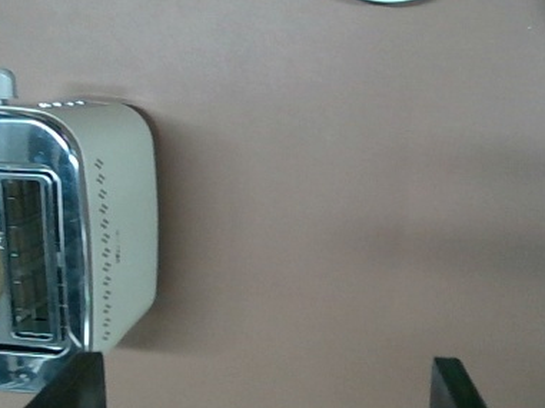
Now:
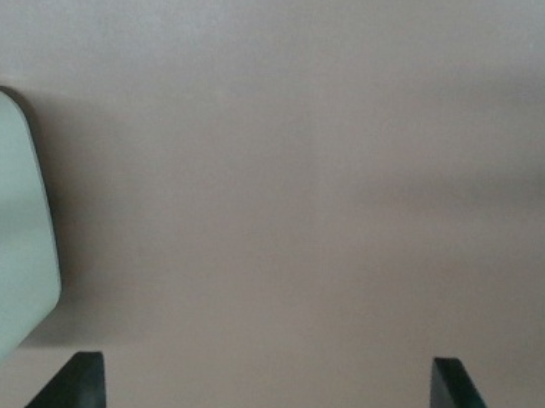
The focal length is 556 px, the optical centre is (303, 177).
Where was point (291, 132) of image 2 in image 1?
[388, 178]
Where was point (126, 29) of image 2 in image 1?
[254, 69]
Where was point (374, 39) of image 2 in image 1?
[475, 104]
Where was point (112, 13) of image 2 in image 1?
[243, 54]
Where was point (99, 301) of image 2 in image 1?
[186, 311]
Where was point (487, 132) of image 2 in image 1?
out of view
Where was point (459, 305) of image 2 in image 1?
[523, 358]
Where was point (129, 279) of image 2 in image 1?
[217, 295]
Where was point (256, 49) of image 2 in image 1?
[368, 101]
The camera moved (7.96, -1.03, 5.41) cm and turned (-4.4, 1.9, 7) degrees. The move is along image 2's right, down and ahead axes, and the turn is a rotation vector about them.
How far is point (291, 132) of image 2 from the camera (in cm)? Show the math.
Same point in image 1: (388, 178)
Lens distortion: small
Corrected for the turn = (388, 178) rotated by (4.4, -1.9, -7) degrees = (366, 126)
Parallax in x = 366 - 291 = 75 px
Pixels from centre = 366 - 303 = 63 px
Depth = (focal length * move right - pixels from centre * move ahead) / parallax = (556 * 7.96 - 63 * 5.41) / 75 = (4425.76 - 340.83) / 75 = 4084.93 / 75 = 54.5 cm
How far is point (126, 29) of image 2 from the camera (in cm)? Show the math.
Same point in image 1: (254, 69)
Lens distortion: small
Corrected for the turn = (254, 69) rotated by (4.4, -1.9, -7) degrees = (219, 32)
Parallax in x = 219 - 126 = 93 px
Pixels from centre = 219 - 303 = -84 px
Depth = (focal length * move right - pixels from centre * move ahead) / parallax = (556 * 7.96 - (-84) * 5.41) / 93 = (4425.76 - (-454.44)) / 93 = 4880.2 / 93 = 52.5 cm
